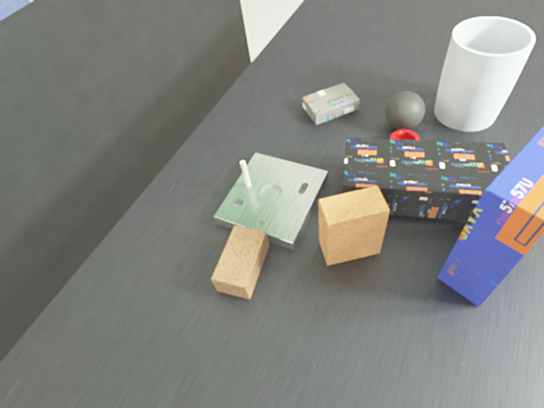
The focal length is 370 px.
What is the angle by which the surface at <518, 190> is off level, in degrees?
0°.
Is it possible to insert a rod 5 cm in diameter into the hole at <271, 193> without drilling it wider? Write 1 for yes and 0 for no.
0
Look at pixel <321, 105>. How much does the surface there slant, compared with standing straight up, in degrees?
90°.
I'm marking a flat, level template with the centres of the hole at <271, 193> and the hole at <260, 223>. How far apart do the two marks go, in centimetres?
5 cm.
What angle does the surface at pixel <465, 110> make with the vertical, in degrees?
3°.
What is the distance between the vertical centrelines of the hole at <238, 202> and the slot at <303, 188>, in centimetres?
9 cm.
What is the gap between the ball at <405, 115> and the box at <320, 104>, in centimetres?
5 cm.
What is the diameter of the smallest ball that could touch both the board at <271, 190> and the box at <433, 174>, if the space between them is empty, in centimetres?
2 cm.
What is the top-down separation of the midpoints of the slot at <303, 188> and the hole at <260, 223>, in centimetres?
8 cm.
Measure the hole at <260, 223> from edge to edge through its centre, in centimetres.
1 cm.
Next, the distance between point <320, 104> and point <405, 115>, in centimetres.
14 cm.
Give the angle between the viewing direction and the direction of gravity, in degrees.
38°.
